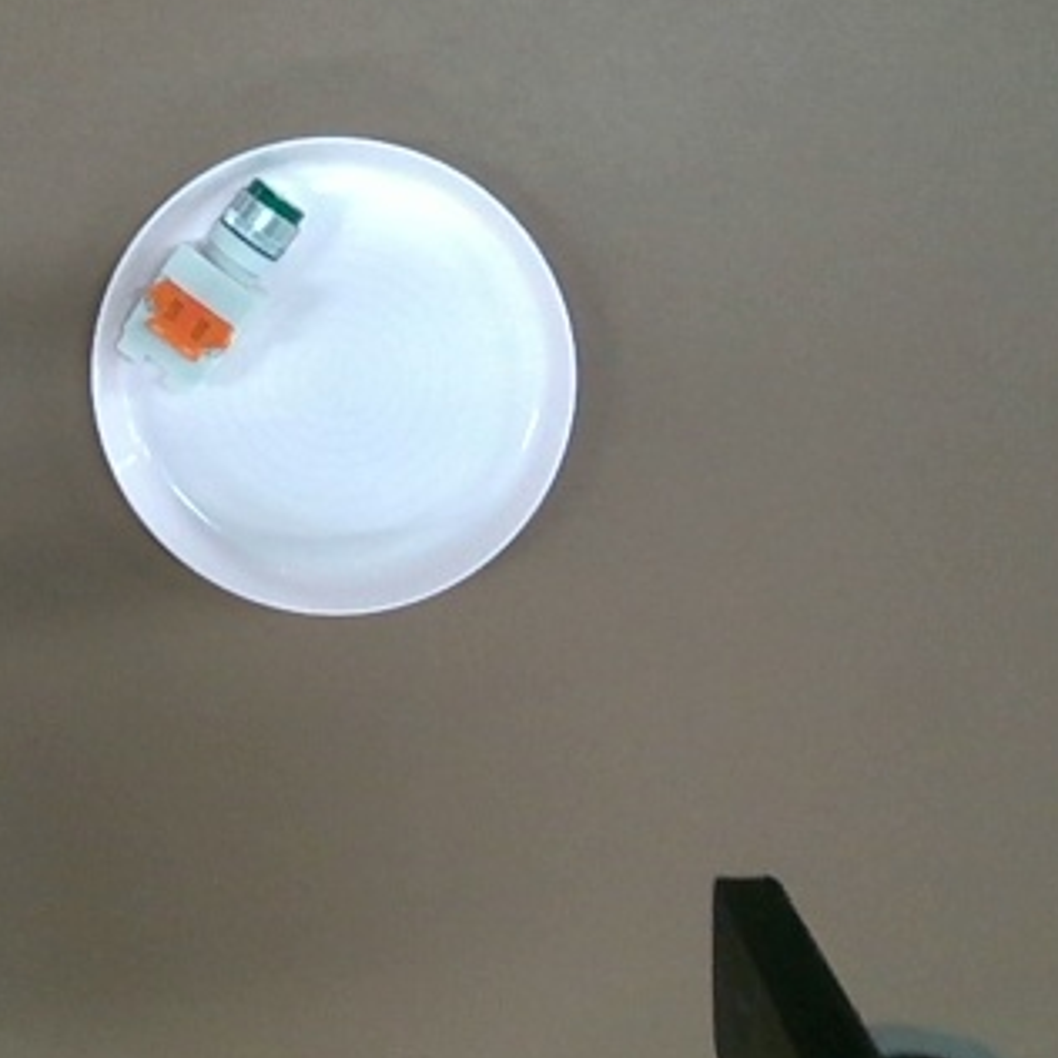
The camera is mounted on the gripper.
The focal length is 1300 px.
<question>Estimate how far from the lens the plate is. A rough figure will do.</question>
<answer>Approx. 515 mm</answer>
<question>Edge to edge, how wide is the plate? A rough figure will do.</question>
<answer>Approx. 185 mm</answer>
